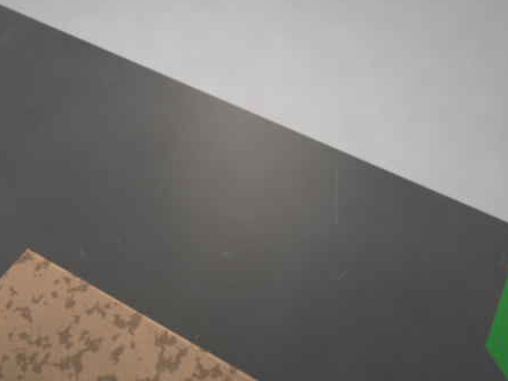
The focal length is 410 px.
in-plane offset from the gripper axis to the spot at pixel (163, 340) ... 1.5 centimetres left, 1.9 centimetres down
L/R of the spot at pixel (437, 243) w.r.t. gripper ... Right
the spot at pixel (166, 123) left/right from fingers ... 3.0 centimetres left
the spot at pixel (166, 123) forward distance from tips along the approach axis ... 12.5 centimetres
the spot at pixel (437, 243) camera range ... 16.7 centimetres
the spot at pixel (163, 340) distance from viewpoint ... 9.5 centimetres
